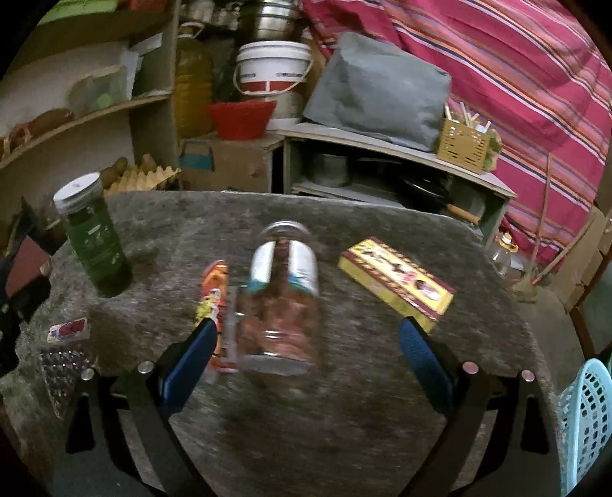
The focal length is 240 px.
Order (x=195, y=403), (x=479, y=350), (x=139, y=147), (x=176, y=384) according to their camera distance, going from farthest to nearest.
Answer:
(x=139, y=147)
(x=479, y=350)
(x=195, y=403)
(x=176, y=384)

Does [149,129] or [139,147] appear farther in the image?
[139,147]

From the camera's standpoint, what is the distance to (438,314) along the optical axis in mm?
190

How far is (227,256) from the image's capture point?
0.26 metres

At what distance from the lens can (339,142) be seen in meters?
0.62

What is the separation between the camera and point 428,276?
0.23m

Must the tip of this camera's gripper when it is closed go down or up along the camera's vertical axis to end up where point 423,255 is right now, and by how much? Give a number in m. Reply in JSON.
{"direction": "up", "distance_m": 0.030}

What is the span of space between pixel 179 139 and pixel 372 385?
834 mm

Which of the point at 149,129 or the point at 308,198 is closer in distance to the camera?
the point at 308,198

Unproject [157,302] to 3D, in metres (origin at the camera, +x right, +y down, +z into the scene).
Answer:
(-0.153, 0.053, 0.202)

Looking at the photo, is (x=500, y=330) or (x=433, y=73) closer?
(x=500, y=330)

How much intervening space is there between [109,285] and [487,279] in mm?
468

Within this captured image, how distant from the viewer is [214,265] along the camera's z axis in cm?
20.1

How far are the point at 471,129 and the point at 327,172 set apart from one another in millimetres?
506

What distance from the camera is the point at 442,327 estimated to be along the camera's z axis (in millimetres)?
199

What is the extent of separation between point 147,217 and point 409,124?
71.6 cm

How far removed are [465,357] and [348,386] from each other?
0.389ft

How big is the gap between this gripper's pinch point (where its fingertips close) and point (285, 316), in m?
0.03

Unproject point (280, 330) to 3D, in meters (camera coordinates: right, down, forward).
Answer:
(-0.017, 0.051, 0.145)

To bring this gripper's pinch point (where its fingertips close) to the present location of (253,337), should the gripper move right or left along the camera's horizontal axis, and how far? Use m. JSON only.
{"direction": "left", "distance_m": 0.036}

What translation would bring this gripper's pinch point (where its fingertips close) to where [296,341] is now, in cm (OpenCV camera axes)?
(-0.8, 2.1, 1.3)

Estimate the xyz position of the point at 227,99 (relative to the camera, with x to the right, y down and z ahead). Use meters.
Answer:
(-0.342, -0.644, 0.815)

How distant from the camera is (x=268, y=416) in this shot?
0.13 meters

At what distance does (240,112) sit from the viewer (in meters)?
0.60

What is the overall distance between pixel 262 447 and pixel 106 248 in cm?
22.9

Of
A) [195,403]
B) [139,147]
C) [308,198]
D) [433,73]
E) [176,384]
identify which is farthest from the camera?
[139,147]

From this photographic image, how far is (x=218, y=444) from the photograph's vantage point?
0.365 feet
